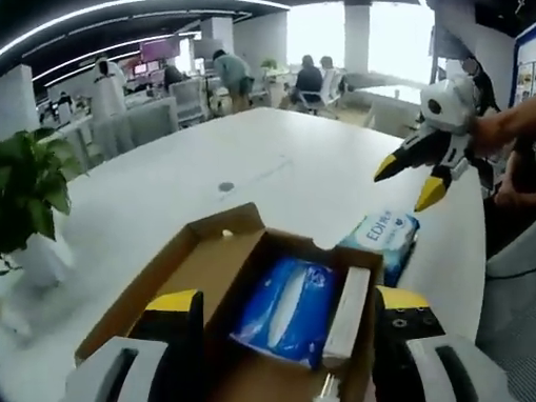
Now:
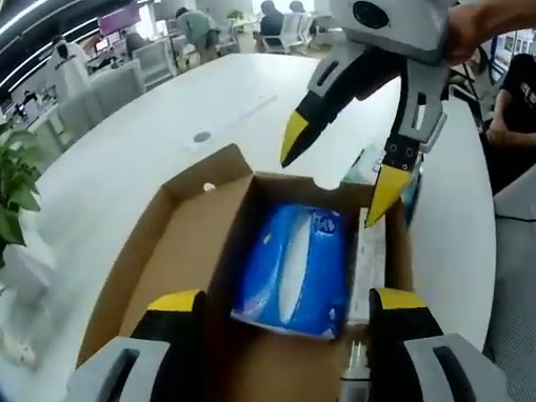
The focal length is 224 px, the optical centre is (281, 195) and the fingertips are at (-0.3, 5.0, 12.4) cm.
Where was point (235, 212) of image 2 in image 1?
[246, 256]
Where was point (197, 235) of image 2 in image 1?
[211, 271]
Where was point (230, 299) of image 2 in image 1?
[230, 325]
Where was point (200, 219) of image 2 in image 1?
[215, 259]
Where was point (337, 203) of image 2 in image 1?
[331, 261]
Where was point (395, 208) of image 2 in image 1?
[378, 270]
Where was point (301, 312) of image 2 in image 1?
[286, 341]
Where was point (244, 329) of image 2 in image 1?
[238, 352]
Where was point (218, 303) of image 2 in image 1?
[219, 325]
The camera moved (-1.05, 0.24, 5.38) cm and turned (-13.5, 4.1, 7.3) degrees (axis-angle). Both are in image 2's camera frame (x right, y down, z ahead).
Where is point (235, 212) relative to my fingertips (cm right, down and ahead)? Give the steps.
In image 1: (246, 256)
Lens distortion: small
Without the rotation = (246, 256) rotated by (13.5, -4.1, -7.3) degrees = (236, 207)
Disparity in y = 207 - 212 = -5 px, too small to triangulate
Depth by eye ≈ 20.0 cm
Right of the camera = (x - centre x) · depth / focal length = (235 - 281) · 20.0 / 224 = -4.1 cm
Down from the camera = (y - centre y) · depth / focal length = (212 - 195) · 20.0 / 224 = 1.5 cm
Offset = (right, down, depth) - fingertips = (-4.1, 1.5, 20.0) - (-0.3, 5.0, 12.4) = (-3.8, -3.5, 7.6) cm
Would closing now pinch that exact spot? no
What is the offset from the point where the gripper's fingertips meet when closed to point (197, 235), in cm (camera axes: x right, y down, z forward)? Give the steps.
In image 1: (211, 271)
Lens distortion: too large to triangulate
Depth by eye ≈ 21.9 cm
Right of the camera ≈ -8.7 cm
Down from the camera ≈ 4.1 cm
Offset = (right, down, depth) - fingertips = (-8.7, 4.1, 21.9) - (-0.3, 5.0, 12.4) = (-8.4, -0.9, 9.5) cm
Would closing now pinch that exact spot? no
